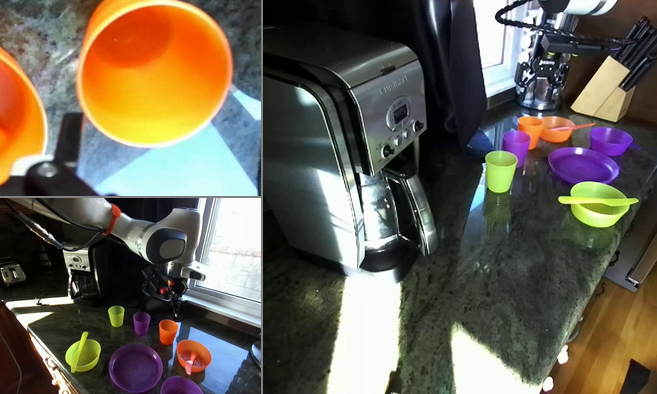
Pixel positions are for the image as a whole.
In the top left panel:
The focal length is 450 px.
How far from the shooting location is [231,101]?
13.10 inches

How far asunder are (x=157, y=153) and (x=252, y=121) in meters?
0.074

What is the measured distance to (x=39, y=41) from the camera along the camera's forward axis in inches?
11.49

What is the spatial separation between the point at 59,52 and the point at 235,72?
0.124 meters

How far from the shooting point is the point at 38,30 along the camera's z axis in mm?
289

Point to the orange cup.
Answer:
[156,93]

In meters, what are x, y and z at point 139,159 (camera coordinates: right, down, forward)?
(0.007, 0.045, 0.341)

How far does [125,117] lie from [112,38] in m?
0.062

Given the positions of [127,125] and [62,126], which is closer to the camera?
[62,126]

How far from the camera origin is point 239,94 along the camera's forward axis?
331mm

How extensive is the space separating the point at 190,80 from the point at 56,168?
163mm

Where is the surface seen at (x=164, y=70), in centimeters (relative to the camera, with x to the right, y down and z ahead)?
(2.2, -1.7, 29.4)

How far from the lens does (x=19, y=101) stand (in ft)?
0.969

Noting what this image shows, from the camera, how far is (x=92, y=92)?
0.833 feet

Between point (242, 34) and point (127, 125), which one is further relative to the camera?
point (242, 34)

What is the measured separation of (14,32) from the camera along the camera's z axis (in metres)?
0.287

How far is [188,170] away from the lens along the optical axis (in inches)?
13.87

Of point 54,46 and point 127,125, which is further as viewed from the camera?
point 54,46
